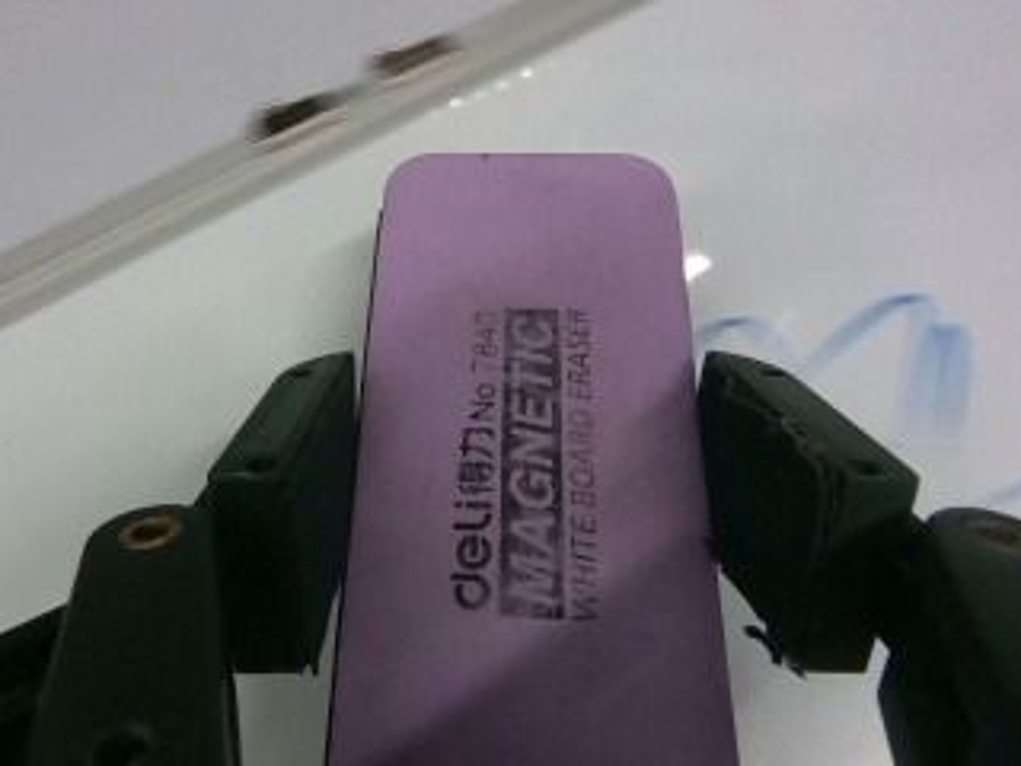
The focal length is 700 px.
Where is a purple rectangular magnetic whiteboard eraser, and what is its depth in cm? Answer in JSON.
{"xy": [531, 652], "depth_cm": 7.9}
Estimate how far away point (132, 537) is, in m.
0.065
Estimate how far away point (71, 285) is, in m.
0.148
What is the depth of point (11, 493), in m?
0.130
